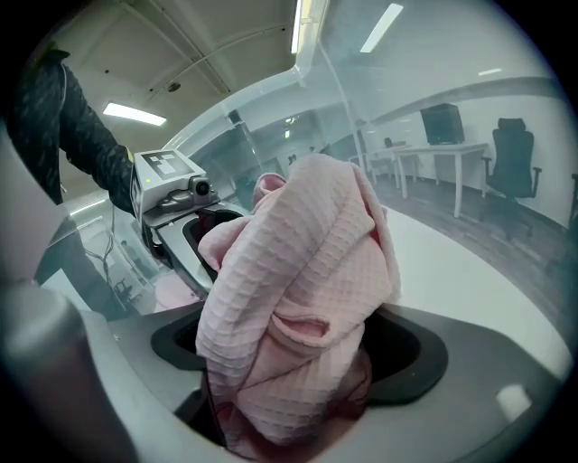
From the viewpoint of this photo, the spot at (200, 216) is 5.9 in away.
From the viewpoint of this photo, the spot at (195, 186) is 5.5 in away.
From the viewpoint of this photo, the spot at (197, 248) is 4.7 in away.
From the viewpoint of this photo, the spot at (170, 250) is 4.3 in away.
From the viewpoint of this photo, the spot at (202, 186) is 5.8 in away.
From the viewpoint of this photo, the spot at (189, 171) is 5.6 in away.
